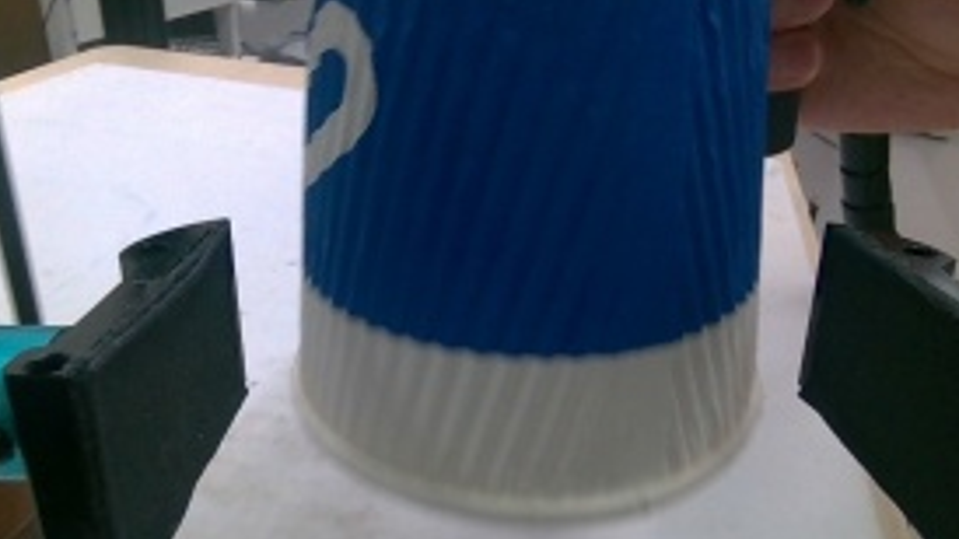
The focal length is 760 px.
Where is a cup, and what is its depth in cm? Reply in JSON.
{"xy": [537, 169], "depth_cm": 8.2}
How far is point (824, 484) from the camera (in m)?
0.231
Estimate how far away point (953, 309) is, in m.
0.078
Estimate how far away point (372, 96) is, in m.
0.085
